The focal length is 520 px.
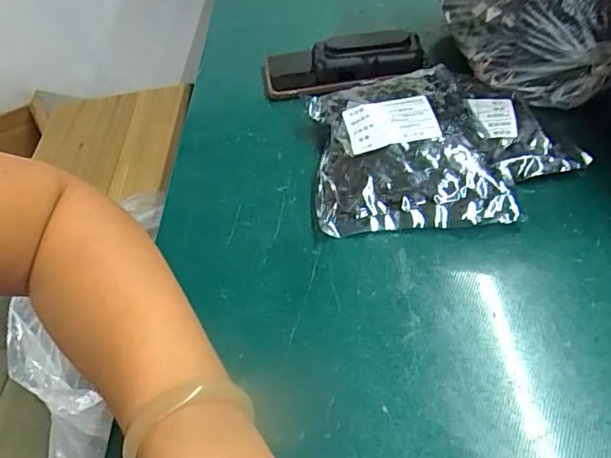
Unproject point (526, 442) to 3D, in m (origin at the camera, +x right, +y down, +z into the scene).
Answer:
(0.114, 0.110, 0.269)

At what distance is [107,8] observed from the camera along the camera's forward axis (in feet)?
4.475

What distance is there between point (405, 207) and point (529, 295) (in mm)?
104

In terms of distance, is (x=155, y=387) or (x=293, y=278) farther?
(x=293, y=278)

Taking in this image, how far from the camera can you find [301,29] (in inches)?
37.79

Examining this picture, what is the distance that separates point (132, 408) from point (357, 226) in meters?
0.203

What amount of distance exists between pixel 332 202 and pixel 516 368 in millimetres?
171

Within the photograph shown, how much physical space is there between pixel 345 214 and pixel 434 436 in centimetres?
16.8

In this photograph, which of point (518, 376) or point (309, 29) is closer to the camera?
point (518, 376)

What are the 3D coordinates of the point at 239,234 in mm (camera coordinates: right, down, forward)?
(-49, 4, 388)

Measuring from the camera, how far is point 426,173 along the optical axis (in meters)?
0.388

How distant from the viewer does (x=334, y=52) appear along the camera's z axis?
19.78 inches

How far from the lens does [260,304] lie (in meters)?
0.342

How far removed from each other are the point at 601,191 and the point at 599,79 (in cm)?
10.5

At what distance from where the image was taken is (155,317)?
0.268 m

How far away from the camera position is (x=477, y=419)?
0.915 ft

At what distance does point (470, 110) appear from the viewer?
41.9 centimetres

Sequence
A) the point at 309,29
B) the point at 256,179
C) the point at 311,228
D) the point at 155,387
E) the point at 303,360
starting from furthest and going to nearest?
the point at 309,29 > the point at 256,179 > the point at 311,228 > the point at 303,360 > the point at 155,387

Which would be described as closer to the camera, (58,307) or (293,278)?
(58,307)

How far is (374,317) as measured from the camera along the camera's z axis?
1.080 ft

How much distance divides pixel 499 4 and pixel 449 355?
30.1 cm

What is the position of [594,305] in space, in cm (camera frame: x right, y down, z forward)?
(17.6, 4.7, 31.9)

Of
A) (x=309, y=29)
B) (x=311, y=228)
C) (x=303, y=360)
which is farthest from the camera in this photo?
(x=309, y=29)
